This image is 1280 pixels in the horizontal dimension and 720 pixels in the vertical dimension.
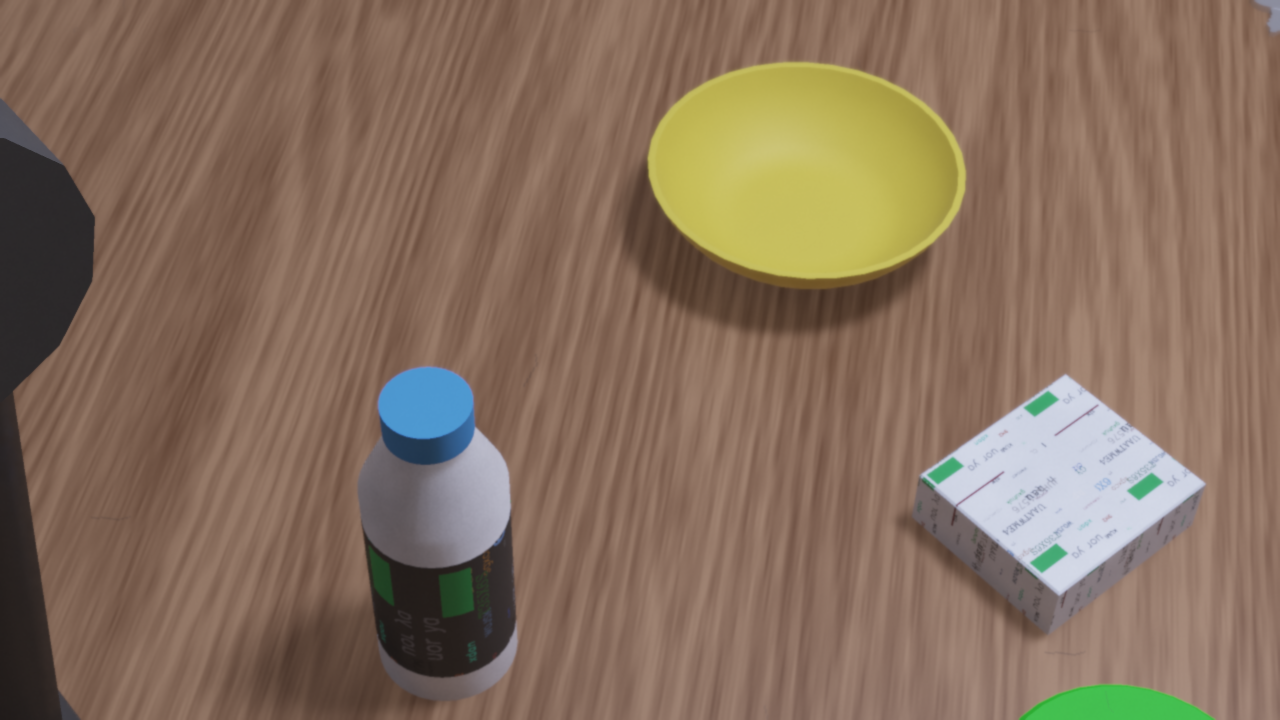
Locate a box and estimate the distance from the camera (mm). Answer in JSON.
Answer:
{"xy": [1056, 502], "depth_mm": 776}

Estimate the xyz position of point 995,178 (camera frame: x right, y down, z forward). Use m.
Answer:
(0.158, -0.081, 0.933)

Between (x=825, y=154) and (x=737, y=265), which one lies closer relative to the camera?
(x=737, y=265)

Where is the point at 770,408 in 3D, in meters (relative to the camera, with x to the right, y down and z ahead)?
(0.052, 0.019, 0.840)

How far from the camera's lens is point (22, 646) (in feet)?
1.73

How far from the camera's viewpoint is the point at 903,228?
89.8cm

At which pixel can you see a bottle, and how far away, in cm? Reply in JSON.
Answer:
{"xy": [438, 540], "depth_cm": 67.7}

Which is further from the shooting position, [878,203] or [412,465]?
[878,203]

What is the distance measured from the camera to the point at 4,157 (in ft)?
1.34

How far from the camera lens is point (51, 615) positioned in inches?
30.25

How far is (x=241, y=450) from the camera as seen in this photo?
822 mm

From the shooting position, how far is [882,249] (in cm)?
89.3

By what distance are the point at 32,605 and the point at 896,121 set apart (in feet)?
1.65

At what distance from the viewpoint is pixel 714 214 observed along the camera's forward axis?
90.7cm

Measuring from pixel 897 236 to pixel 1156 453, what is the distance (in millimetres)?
160

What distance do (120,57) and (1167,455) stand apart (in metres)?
0.51

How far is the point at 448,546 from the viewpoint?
2.231 ft

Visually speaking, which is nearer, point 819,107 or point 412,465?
point 412,465

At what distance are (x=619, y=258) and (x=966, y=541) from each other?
0.677 feet
